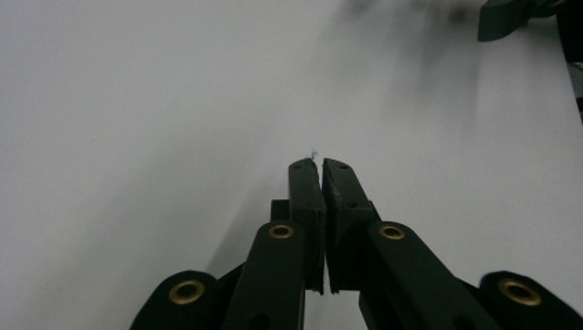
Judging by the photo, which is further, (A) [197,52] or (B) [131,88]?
(A) [197,52]

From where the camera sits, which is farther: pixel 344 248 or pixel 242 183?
pixel 242 183

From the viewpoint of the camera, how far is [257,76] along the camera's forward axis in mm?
188

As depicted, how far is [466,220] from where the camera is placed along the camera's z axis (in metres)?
0.15

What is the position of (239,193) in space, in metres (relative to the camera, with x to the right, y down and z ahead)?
(-0.025, 0.013, 0.144)

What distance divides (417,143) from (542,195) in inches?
2.79

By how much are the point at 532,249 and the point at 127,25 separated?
27.3 centimetres

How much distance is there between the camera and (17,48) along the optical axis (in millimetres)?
180

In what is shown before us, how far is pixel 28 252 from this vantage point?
121mm

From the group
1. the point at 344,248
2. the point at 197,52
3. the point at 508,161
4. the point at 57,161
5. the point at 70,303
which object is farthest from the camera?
the point at 197,52

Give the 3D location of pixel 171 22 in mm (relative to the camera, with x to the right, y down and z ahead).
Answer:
(-85, -101, 209)

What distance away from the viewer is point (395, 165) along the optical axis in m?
0.16

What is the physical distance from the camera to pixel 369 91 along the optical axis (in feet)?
0.62

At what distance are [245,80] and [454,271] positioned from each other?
0.499 feet

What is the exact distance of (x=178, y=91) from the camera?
6.87 inches

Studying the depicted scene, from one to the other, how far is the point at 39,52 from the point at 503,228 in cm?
28.0

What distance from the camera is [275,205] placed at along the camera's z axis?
0.295 ft

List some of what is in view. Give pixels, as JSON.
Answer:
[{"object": "ring", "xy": [314, 151]}]
